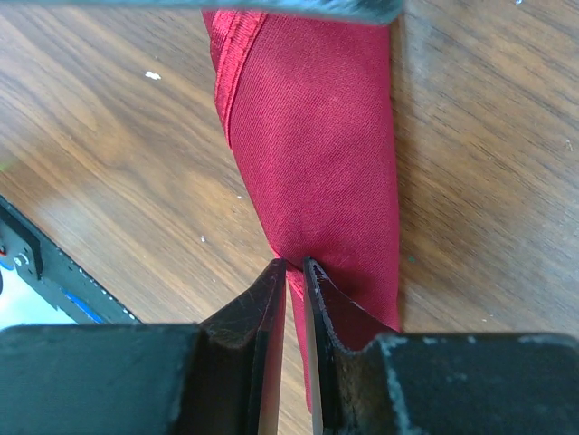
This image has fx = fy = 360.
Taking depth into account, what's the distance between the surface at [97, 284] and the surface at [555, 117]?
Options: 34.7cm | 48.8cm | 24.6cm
34.7cm
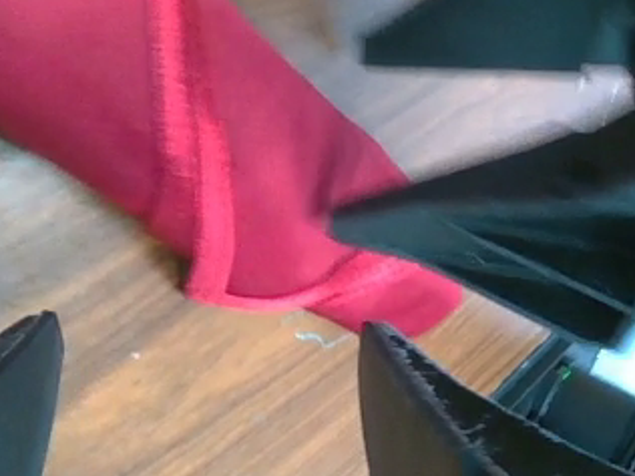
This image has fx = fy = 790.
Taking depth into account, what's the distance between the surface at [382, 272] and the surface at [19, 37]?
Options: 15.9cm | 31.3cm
15.9cm
